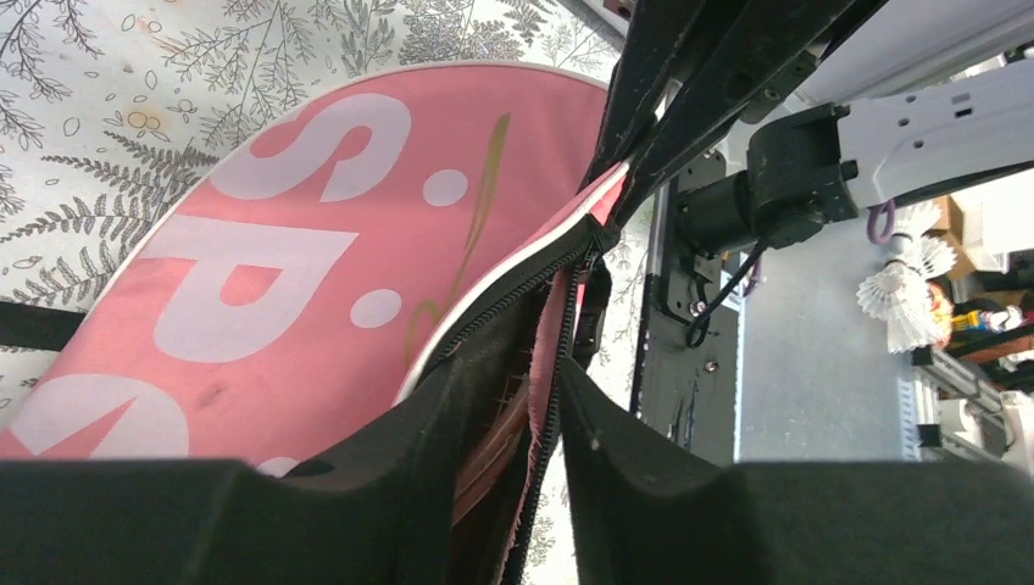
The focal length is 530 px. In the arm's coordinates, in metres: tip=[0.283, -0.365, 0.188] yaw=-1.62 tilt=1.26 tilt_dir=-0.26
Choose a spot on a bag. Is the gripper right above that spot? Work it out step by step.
Bag: pixel (346, 287)
Going straight down, the gripper lands at: (510, 364)
Offset right in the picture ≈ -0.029 m
Offset up in the picture ≈ 0.040 m
Picture right, in the arm's axes = (cos(yaw), sin(yaw)) = (cos(-1.62), sin(-1.62)) = (-0.049, -0.999)
Picture up, in the arm's axes = (-sin(yaw), cos(yaw)) = (0.999, -0.049)
Move = offset right · picture right + offset up · picture up = -0.029 · (-0.049, -0.999) + 0.040 · (0.999, -0.049) = (0.041, 0.027) m
Goal = tip + move = (0.283, -0.365) + (0.041, 0.027) = (0.324, -0.338) m
Distance to move = √(0.041² + 0.027²) = 0.049 m
Lined up (within 0.02 m)? 0.049 ≥ 0.02, so no
